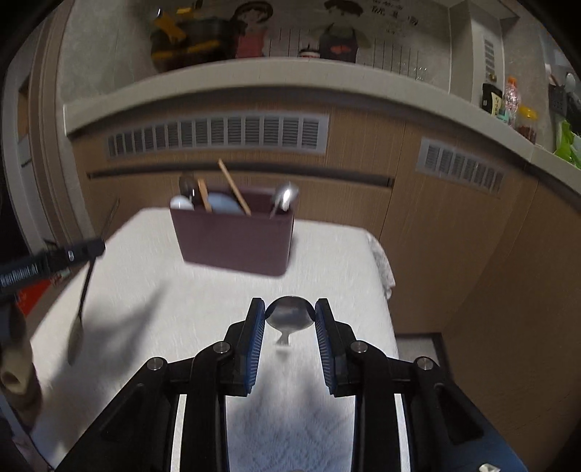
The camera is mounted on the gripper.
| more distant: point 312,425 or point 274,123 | point 274,123 |
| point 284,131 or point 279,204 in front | point 279,204 |
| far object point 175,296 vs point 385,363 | point 175,296 |
